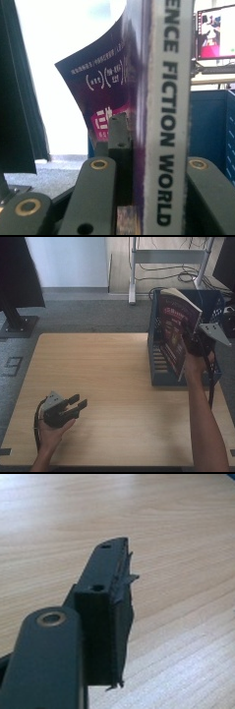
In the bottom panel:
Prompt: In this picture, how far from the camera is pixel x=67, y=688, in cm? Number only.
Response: 5.9

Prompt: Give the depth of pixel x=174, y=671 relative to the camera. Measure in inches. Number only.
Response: 7.7

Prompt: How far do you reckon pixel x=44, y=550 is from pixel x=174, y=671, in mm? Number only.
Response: 128

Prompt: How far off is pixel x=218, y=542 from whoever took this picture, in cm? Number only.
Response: 28.6

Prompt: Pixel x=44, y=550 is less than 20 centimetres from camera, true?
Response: No.

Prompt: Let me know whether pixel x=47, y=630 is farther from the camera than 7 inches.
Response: No.

